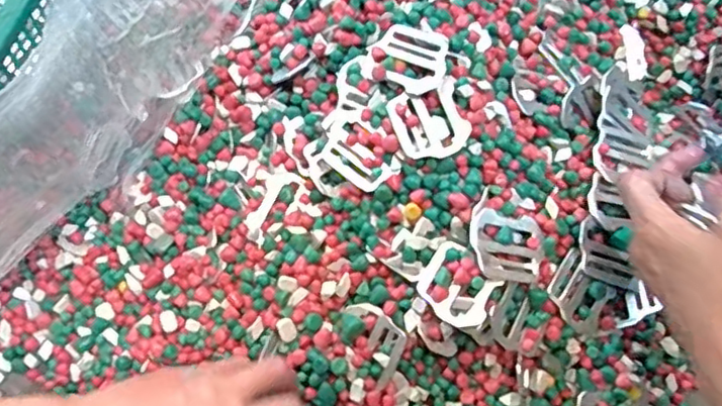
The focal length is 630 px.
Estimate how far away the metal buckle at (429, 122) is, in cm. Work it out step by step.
Endpoints: (404, 92), (429, 157)
Physical span ~ 4.9 cm
Span in the image = sqrt((429 - 404)**2 + (157 - 92)**2) = 70 px
Depth = focal length * physical span / span in the image = 630 * 4.9 / 70 = 44.1 cm
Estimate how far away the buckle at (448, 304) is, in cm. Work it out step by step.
Endpoints: (419, 273), (486, 319)
Physical span ~ 5.4 cm
Span in the image = sqrt((486 - 419)**2 + (319 - 273)**2) = 81 px
Depth = focal length * physical span / span in the image = 630 * 5.4 / 81 = 42.0 cm
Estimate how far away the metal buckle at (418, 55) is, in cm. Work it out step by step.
Endpoints: (371, 46), (448, 46)
Physical span ~ 5.5 cm
Span in the image = 448 - 371 = 77 px
Depth = focal length * physical span / span in the image = 630 * 5.5 / 77 = 45.0 cm
